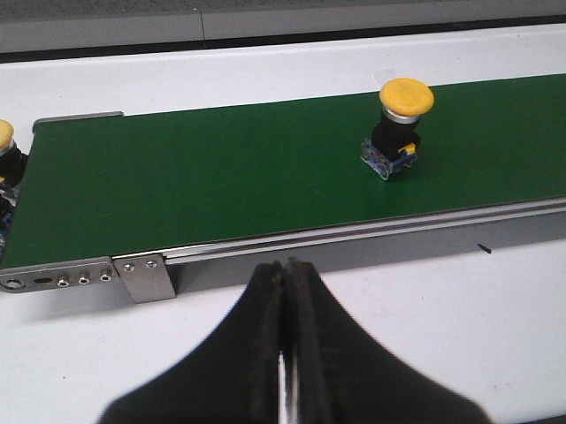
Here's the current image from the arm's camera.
am i right that the spot at pixel [139, 253] is further from camera than the spot at pixel [315, 79]
(yes/no) No
How far into the scene is the spot at pixel [541, 70], counting from the camera? Approximately 22.4 in.
In this picture, how far from the camera is the spot at pixel [226, 392]? 2.4 in or so.
How far away from the viewer does the spot at pixel [235, 100] sit? I'd estimate 20.5 in.
What is the distance between the spot at pixel [118, 184] and the spot at pixel [541, 70], measured point to point? Looks like 21.2 in.
